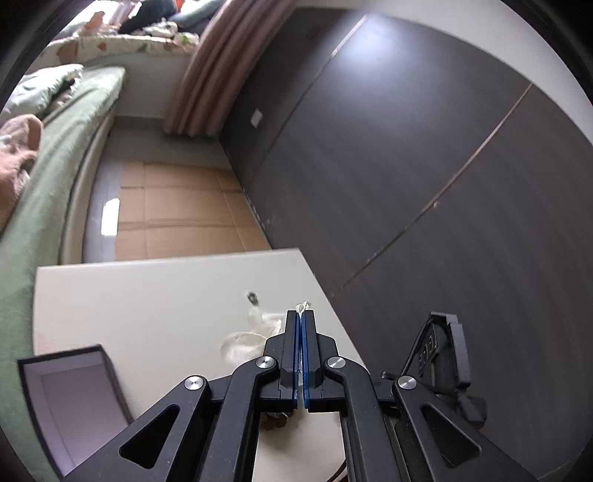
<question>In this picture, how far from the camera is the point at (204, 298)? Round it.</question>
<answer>28 centimeters.</answer>
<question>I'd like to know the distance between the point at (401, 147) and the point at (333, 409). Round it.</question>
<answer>71 centimeters.</answer>
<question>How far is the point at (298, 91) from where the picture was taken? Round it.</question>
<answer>87 centimeters.</answer>
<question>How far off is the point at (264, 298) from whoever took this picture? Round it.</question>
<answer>33 centimeters.</answer>
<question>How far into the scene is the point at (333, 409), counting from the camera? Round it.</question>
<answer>7 centimeters.</answer>
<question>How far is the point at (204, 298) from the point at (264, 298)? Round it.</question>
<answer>9 centimeters.</answer>
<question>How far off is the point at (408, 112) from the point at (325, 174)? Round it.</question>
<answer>38 centimeters.</answer>
